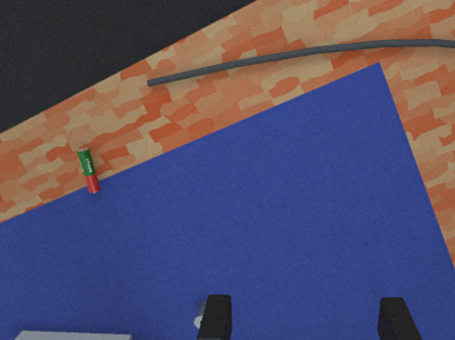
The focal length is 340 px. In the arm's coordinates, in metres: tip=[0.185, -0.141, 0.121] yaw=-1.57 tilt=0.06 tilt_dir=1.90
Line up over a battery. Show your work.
Battery: pixel (88, 170)
Going straight down, the gripper lands at: (302, 138)
Gap right in the picture ≈ -0.204 m
Gap up in the picture ≈ -0.036 m
Picture right, in the arm's axes = (cos(yaw), sin(yaw)) = (cos(-1.57), sin(-1.57)) = (0.001, -1.000)
Picture up, in the arm's axes = (-sin(yaw), cos(yaw)) = (1.000, 0.001)
Move = gap right × picture right + gap up × picture up = -0.204 × (0.001, -1.000) + (-0.036) × (1.000, 0.001) = (-0.036, 0.204) m
Goal = tip + move = (0.185, -0.141) + (-0.036, 0.204) = (0.149, 0.063) m
Distance to move = √((-0.036)² + 0.204²) = 0.207 m
Lined up to begin with (within 0.02 m)? 0.207 ≥ 0.02, so no
